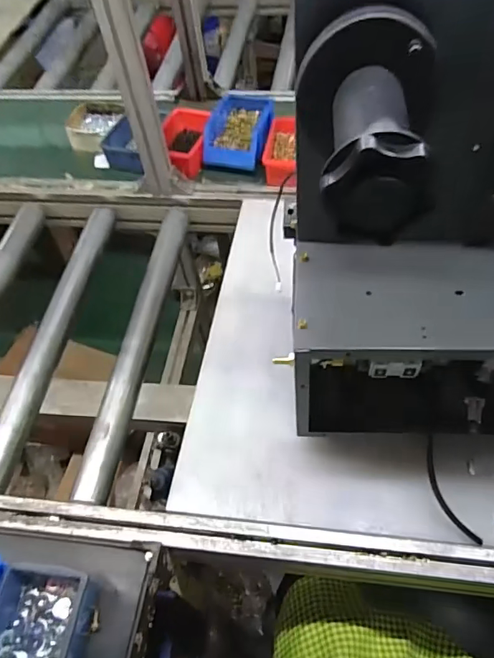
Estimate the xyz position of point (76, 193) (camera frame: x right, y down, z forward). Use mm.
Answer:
(-337, -258, 1014)

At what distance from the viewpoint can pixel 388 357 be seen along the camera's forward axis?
55.1 cm

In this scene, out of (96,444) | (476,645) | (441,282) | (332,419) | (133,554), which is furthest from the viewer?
(476,645)

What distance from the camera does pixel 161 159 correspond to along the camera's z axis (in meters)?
0.920

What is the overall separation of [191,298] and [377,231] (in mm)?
865

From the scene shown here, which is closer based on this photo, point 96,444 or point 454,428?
point 454,428

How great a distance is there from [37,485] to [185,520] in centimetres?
83.5

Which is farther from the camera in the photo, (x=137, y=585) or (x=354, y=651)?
(x=354, y=651)

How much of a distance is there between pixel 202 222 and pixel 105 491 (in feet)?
1.966

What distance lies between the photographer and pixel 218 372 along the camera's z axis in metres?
0.677

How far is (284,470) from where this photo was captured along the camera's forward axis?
0.576m

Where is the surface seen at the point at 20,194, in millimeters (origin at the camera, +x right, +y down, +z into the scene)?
(-461, -263, 1052)

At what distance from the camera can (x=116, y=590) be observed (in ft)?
1.613

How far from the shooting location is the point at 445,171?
469mm

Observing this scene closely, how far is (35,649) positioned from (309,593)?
0.377 m

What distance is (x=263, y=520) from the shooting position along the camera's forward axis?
0.540 meters

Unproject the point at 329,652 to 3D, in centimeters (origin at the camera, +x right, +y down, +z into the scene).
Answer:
(10.9, 42.5, 54.5)

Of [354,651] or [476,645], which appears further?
[476,645]

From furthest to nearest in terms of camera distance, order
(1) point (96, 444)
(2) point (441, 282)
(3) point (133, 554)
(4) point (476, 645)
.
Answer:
(4) point (476, 645) > (1) point (96, 444) > (3) point (133, 554) > (2) point (441, 282)

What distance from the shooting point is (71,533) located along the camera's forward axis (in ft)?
1.802

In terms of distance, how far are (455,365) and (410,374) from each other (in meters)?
0.064

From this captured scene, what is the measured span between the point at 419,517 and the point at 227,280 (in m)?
0.467

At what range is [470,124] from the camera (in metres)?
0.436
